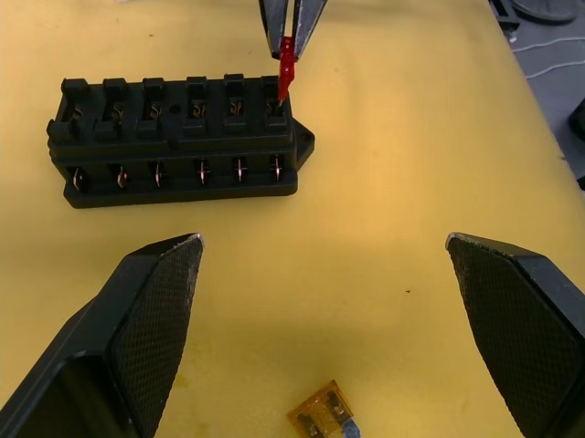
the amber fuse @ (324, 414) z-depth: 11.8 centimetres
closer one (the spot at pixel (457, 273), the spot at pixel (375, 156)): The spot at pixel (457, 273)
farthest of the spot at pixel (496, 360) and the spot at pixel (326, 303): The spot at pixel (326, 303)
range offset the spot at pixel (301, 245) behind the spot at pixel (271, 377): 2.5 centimetres
real distance the spot at pixel (301, 245) to the amber fuse @ (324, 414): 6.2 centimetres
viewer distance to the spot at pixel (109, 157): 13.8 centimetres
point-to-point distance the spot at pixel (457, 273)–the spot at pixel (109, 157): 12.8 centimetres
